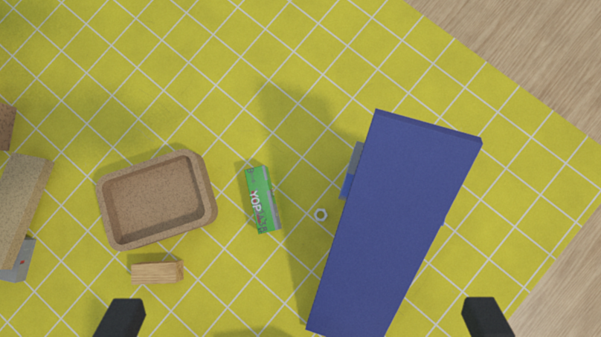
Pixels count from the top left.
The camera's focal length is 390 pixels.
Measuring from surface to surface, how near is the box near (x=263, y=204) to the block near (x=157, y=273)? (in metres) 0.09
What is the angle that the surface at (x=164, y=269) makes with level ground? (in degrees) 0
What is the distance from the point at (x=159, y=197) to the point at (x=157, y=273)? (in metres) 0.08
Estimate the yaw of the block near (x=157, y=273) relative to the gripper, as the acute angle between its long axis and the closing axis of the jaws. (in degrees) 3
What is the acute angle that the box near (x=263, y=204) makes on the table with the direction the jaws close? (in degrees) 77
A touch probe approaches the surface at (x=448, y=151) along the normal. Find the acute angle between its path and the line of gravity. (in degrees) 39
